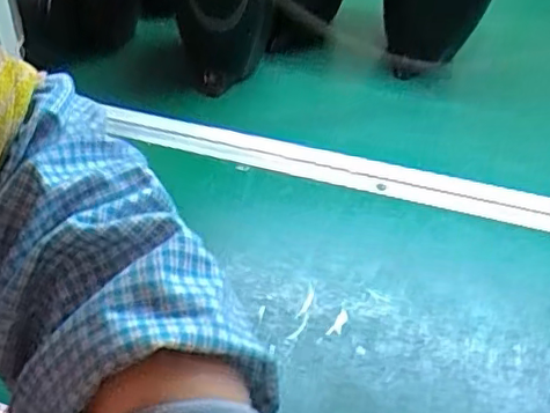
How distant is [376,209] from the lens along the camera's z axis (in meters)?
0.677

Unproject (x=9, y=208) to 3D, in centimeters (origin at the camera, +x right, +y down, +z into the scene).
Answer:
(-11.8, 0.1, 29.1)

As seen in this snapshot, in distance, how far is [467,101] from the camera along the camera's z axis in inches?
33.53

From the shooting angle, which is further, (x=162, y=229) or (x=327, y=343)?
(x=327, y=343)

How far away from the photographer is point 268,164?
0.710 m

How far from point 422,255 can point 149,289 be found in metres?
0.434

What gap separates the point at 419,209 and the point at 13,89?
466 mm

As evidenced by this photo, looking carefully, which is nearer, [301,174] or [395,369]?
[395,369]

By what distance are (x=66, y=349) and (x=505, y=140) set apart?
73.3 centimetres

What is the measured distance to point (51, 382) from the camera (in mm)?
249

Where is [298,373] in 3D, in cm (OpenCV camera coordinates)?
(1.7, 13.3, 54.7)

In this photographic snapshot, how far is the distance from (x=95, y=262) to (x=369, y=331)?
0.346 metres

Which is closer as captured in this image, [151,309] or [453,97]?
[151,309]

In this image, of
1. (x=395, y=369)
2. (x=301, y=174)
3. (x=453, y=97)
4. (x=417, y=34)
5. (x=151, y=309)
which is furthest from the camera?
(x=417, y=34)

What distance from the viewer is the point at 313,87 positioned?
879 millimetres

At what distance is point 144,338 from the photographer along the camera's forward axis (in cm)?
23.6

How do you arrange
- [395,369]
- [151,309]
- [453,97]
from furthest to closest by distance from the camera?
[453,97]
[395,369]
[151,309]

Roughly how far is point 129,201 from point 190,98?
0.619 metres

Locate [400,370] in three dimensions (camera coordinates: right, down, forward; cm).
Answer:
(9.8, 13.1, 55.9)

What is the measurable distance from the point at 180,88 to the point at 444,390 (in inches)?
20.36

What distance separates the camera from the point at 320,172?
70.6 cm

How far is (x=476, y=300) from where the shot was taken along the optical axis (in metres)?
0.617

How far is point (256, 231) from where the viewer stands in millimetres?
650
